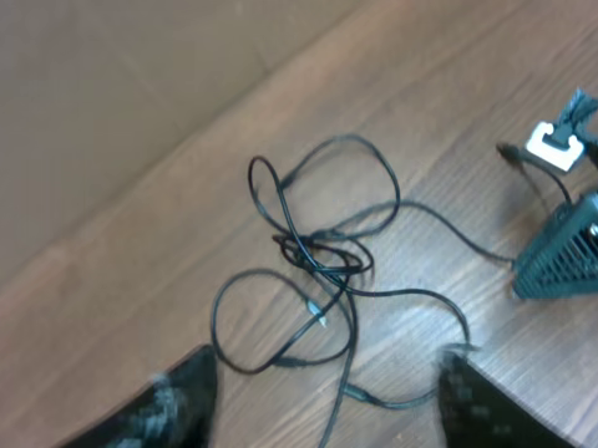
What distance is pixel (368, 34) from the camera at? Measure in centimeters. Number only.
56.5
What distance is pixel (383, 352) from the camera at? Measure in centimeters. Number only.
41.3
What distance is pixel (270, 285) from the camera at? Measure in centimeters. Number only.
47.1
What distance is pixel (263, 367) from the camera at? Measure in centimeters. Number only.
44.0
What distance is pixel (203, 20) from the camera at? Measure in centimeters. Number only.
47.5
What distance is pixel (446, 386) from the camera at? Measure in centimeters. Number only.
8.3
